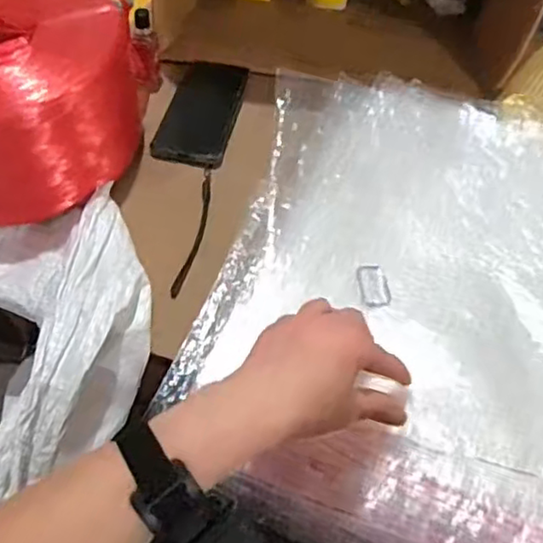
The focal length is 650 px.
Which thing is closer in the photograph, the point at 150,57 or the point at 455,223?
the point at 455,223

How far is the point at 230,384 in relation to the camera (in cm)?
40.6

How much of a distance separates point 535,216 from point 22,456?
481 millimetres

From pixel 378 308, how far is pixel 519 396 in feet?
0.396

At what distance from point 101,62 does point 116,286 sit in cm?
21.8

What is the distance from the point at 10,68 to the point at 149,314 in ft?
0.841

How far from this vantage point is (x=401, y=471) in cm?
47.4

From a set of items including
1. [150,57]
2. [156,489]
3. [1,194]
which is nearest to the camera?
[156,489]

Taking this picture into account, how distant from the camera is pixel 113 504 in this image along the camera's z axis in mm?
356

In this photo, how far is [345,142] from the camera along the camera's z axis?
0.646 meters

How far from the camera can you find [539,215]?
0.615 m

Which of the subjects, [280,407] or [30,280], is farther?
[30,280]

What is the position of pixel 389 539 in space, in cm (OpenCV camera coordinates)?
(7.6, 18.0, 46.3)

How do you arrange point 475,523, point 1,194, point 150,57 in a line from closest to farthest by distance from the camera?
point 475,523
point 1,194
point 150,57

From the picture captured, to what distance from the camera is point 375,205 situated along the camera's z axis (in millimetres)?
613

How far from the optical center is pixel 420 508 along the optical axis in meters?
0.465

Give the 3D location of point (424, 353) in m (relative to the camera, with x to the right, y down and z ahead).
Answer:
(0.116, 0.062, 0.528)

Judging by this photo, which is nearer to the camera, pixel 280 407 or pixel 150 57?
pixel 280 407

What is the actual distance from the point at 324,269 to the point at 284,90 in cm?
19.1

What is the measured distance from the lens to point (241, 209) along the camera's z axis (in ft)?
2.104

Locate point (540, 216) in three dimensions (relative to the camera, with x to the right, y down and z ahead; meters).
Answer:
(0.237, -0.052, 0.614)

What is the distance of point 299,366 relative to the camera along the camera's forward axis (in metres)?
0.418

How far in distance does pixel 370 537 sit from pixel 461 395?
0.407 ft
